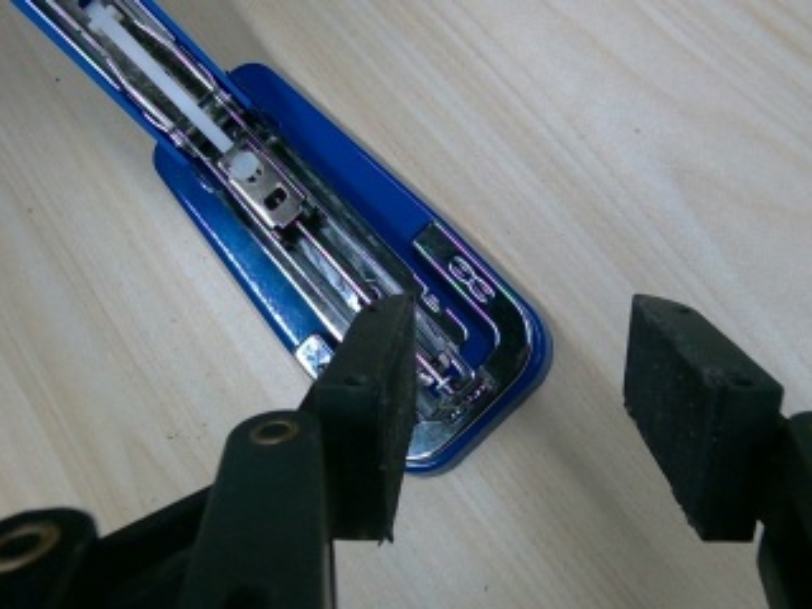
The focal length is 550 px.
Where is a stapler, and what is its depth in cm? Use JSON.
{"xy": [326, 234], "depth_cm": 14.5}
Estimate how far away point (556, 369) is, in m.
0.15
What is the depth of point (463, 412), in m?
0.14
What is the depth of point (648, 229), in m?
0.16
